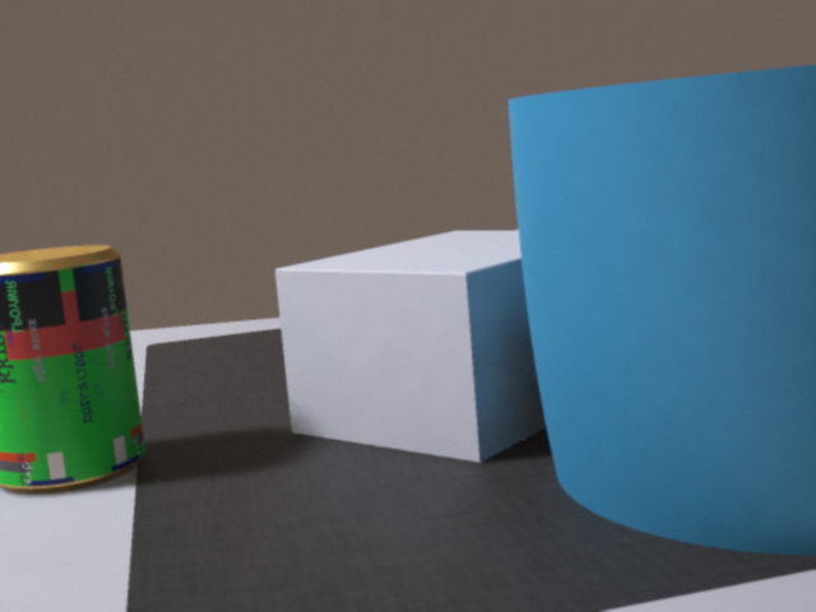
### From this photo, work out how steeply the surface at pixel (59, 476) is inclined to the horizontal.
90 deg

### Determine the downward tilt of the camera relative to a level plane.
9 deg

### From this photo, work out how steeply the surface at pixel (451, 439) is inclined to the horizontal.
90 deg

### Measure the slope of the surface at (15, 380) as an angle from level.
90 deg

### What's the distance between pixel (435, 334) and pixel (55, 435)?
0.183 m

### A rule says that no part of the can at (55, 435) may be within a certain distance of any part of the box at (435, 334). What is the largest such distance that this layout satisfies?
0.076 m

